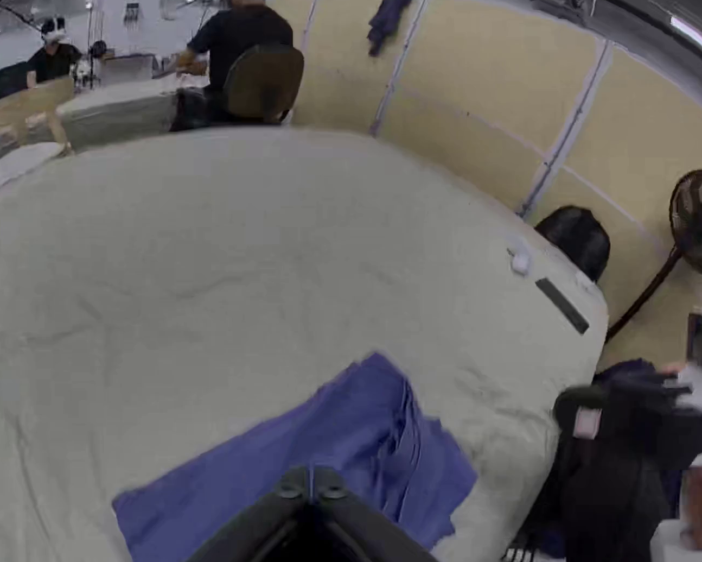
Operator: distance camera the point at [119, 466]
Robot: Close to 168 millimeters.
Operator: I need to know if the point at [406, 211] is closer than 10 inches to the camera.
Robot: no
